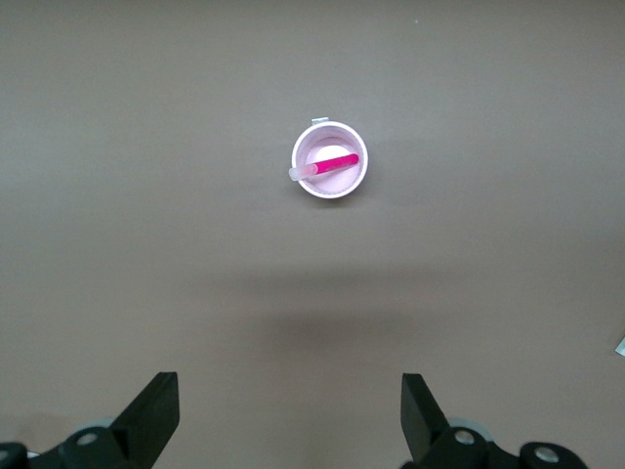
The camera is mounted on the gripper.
Q: Give me the range from the camera to the pink marker seen at 324,166.
A: 0.479 metres.
Q: Tell me how far into the scene the spot at pixel 417,52 sits, measured from the camera.
A: 0.505 metres.
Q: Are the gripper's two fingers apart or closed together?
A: Apart
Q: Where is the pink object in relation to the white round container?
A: The pink object is resting in the white round container, with one end over its rim.
Q: Check the photo: how much farther is the spot at pixel 523,239 than the spot at pixel 118,428?
A: 0.425 metres.
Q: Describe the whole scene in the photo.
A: A white round container with a pink pen-like object in it sits on a plain greyish surface. Two dark gripper fingers reach in from the bottom of the view, and a small pale bluish piece of something shows at the right edge.
Q: Guess how far the spot at pixel 562,127 is from the lens.
A: 0.509 metres.
